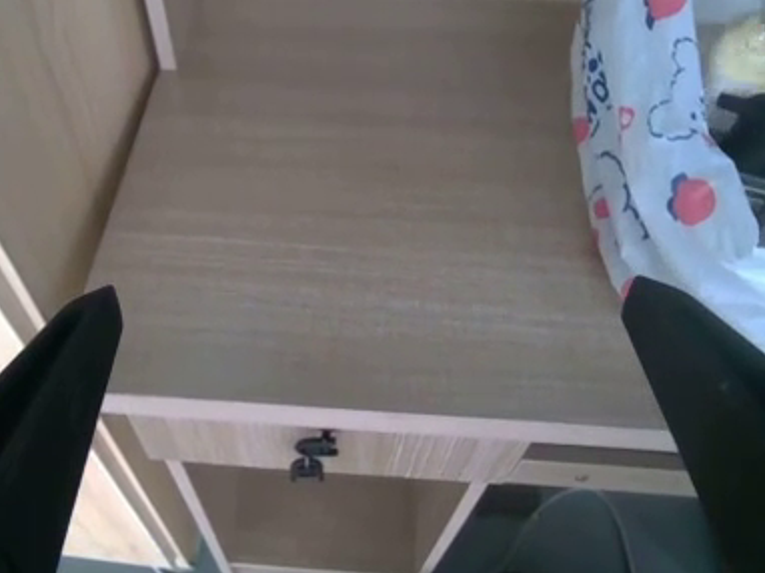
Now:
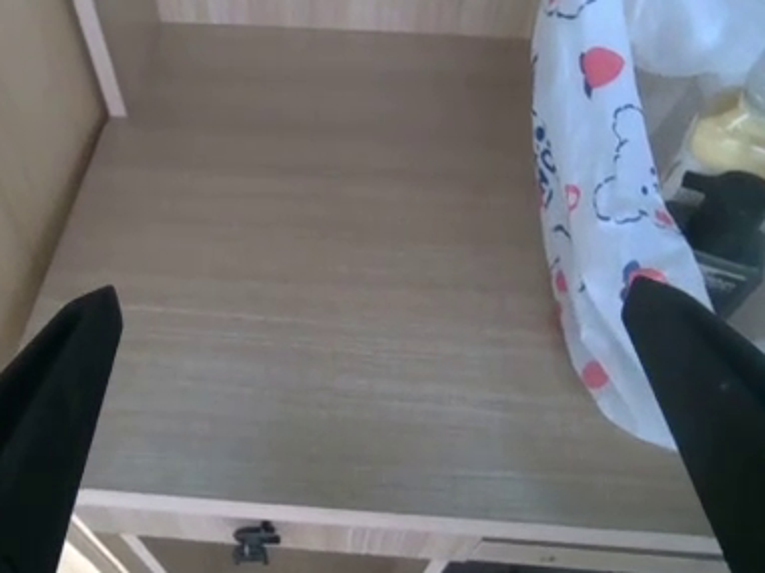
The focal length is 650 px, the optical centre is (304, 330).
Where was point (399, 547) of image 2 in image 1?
[443, 465]
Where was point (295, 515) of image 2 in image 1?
[354, 422]
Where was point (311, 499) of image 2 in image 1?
[372, 403]
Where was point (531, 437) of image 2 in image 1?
[572, 350]
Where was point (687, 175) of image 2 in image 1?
[721, 97]
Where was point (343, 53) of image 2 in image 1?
[378, 13]
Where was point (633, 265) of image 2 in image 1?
[682, 176]
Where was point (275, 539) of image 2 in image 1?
[333, 451]
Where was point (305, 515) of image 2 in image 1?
[363, 422]
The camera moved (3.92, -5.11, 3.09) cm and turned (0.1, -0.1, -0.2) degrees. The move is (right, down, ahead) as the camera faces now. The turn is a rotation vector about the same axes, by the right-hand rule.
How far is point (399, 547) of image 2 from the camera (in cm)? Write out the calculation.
Match in image 1: (443, 465)
Lens distortion: small
With the camera's turn undone = (443, 465) rotated by (-0.1, 0.1, 0.2) degrees = (444, 467)
Parallax in y = 467 - 547 = -80 px
Pixels from centre = 467 - 330 = 137 px
Depth = (focal length × move down - pixels from centre × move ahead) / parallax = (650 × (-5.11) - 137 × 3.09) / (-80) = (-3321.5 - 423.33) / (-80) = -3744.83 / (-80) = 46.8 cm
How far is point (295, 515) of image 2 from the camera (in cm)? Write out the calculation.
Match in image 1: (354, 422)
Lens distortion: small
With the camera's turn undone = (354, 422) rotated by (-0.1, 0.1, 0.2) degrees = (355, 423)
Parallax in y = 423 - 515 = -92 px
Pixels from centre = 423 - 330 = 93 px
Depth = (focal length × move down - pixels from centre × move ahead) / parallax = (650 × (-5.11) - 93 × 3.09) / (-92) = (-3321.5 - 287.37) / (-92) = -3608.87 / (-92) = 39.2 cm
